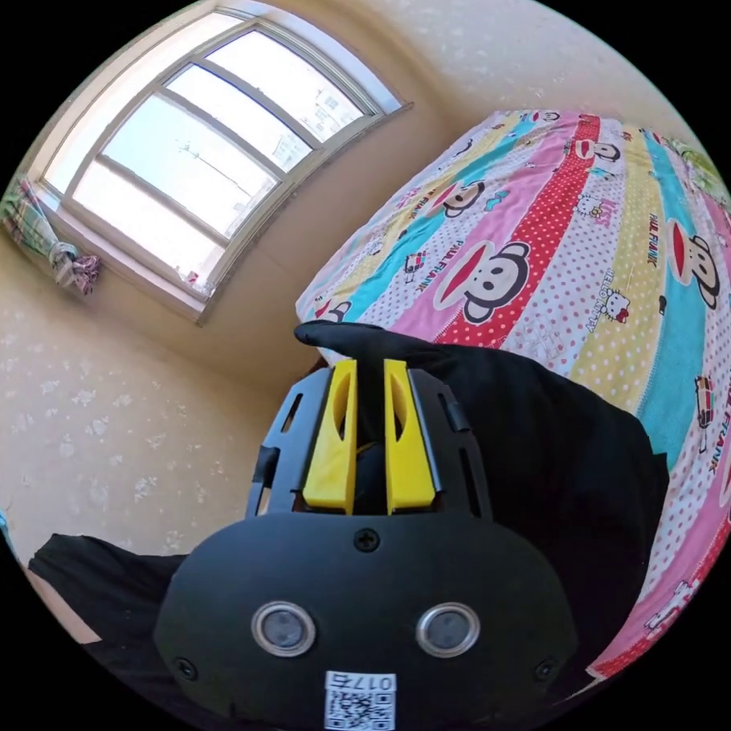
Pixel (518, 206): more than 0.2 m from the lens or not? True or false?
True
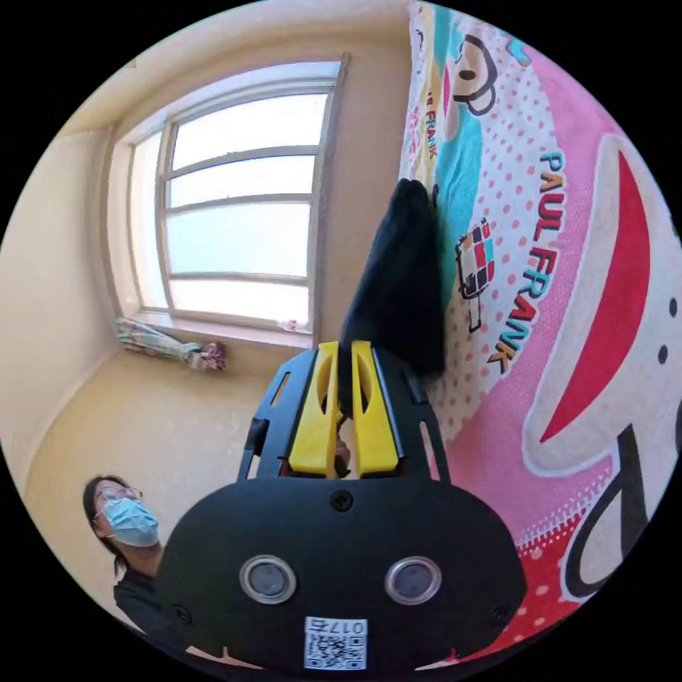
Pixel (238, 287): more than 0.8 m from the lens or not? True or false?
True
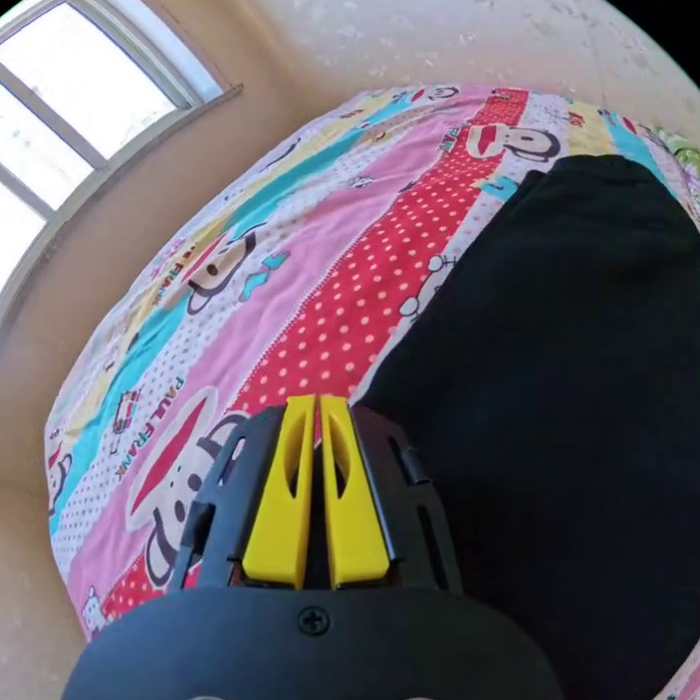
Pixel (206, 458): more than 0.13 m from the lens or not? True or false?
True
